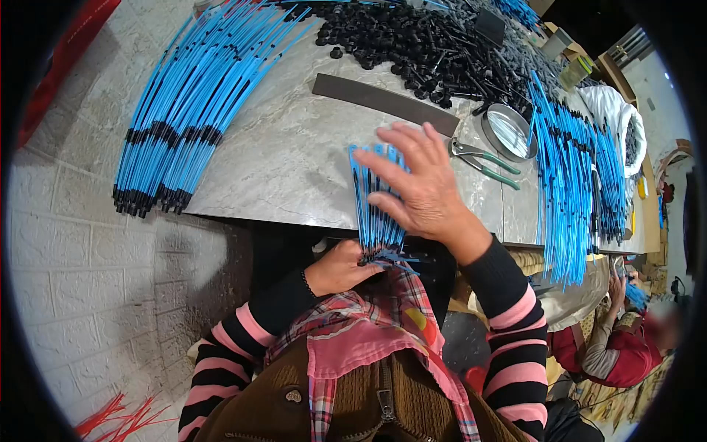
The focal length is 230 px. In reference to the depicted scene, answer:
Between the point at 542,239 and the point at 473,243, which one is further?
the point at 542,239

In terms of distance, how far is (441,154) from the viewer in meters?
0.241

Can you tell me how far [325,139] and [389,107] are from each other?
114 mm

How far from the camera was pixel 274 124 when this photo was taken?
1.027 feet

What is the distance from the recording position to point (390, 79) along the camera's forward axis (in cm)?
34.3

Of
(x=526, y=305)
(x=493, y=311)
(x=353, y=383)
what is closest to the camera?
(x=353, y=383)

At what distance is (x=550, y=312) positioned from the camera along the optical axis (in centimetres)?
43.2

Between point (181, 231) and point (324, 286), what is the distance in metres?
0.460

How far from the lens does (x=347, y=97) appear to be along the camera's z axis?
0.318m

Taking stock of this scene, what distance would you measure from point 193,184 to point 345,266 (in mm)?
261

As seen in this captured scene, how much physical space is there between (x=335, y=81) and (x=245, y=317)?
38.7cm

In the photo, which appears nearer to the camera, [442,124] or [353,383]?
[353,383]

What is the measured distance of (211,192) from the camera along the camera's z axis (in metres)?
0.292

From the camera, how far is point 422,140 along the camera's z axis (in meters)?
0.230

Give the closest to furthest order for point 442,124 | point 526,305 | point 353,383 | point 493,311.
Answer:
point 353,383, point 526,305, point 493,311, point 442,124

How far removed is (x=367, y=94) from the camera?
0.317m

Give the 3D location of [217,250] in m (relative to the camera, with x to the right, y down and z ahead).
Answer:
(-0.484, 0.093, 0.692)

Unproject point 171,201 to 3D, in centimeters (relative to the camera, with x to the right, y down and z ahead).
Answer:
(-28.0, -3.4, 26.1)

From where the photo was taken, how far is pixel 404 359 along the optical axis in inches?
9.36

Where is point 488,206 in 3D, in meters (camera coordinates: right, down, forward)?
(0.223, -0.028, 0.328)

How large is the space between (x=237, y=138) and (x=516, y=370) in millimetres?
506

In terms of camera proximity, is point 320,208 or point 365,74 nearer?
point 320,208

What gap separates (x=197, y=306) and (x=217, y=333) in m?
0.422
